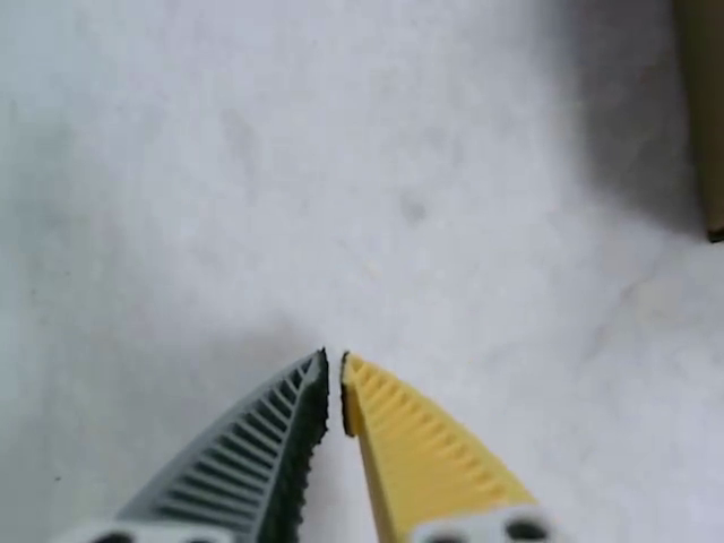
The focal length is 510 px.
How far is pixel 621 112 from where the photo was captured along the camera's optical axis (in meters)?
0.15

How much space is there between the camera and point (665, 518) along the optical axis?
0.471 feet

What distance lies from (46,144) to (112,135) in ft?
0.07

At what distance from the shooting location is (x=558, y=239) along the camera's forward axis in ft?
0.50

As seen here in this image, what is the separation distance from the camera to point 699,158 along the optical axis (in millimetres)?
150

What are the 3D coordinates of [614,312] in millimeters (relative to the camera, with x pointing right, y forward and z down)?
(76, 149, 13)

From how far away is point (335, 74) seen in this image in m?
0.16

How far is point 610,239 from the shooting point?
0.495ft

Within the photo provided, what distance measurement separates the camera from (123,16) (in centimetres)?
16.3

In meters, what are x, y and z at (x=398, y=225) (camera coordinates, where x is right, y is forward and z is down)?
(0.014, 0.153, -0.013)

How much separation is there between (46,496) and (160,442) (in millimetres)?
37

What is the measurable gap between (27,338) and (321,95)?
0.12 meters

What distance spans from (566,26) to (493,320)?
0.09 meters

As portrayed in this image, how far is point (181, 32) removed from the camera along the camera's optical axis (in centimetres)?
16.2

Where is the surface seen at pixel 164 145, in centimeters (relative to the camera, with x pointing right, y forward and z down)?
(-5.8, 15.8, -3.8)

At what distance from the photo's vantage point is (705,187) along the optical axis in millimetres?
149

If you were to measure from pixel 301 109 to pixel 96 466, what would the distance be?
123 millimetres

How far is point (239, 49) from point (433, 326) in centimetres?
10.4
